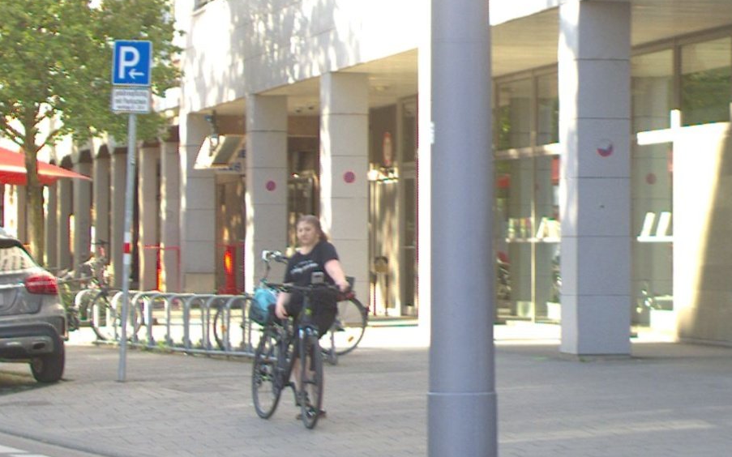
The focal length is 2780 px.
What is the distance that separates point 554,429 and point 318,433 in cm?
154

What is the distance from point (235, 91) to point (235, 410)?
31.8 m

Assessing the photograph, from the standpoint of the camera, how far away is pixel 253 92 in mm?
53435

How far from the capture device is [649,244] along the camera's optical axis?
115 feet

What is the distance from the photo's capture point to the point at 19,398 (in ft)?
70.2

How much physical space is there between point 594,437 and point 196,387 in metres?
5.04

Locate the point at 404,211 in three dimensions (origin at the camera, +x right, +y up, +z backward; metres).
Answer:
(0.69, 0.29, -49.56)

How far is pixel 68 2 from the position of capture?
4389 cm

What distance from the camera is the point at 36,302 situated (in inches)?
1027

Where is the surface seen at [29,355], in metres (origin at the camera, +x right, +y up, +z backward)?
(-3.13, -1.17, -25.86)

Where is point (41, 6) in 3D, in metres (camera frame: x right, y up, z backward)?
(-4.85, 3.31, -41.64)

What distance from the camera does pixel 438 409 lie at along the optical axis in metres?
19.2

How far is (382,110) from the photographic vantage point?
40.2 metres

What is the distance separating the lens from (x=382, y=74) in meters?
40.2

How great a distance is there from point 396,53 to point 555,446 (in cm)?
2686

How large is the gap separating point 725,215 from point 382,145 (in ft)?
30.2

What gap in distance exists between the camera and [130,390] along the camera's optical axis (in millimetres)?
21637
